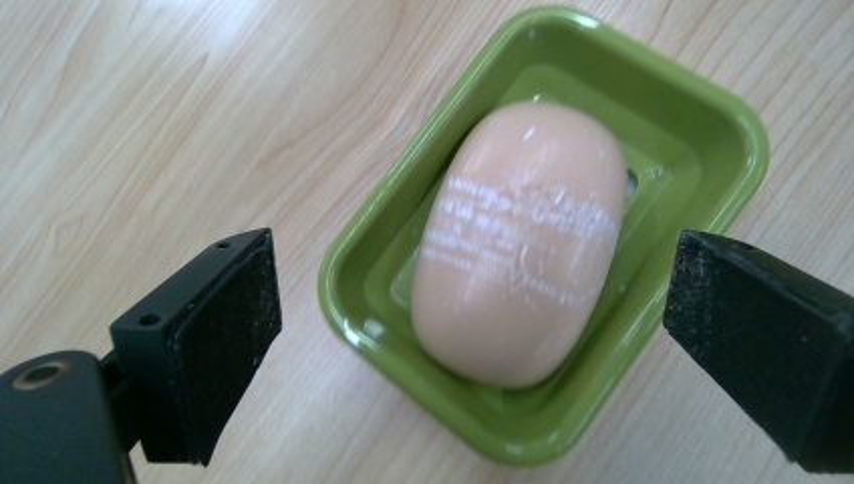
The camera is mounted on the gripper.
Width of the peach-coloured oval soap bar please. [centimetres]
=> ~5.6 cm
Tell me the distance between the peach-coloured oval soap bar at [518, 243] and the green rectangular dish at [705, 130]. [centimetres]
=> ~7.1 cm
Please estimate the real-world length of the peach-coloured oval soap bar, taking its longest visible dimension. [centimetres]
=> ~9.1 cm
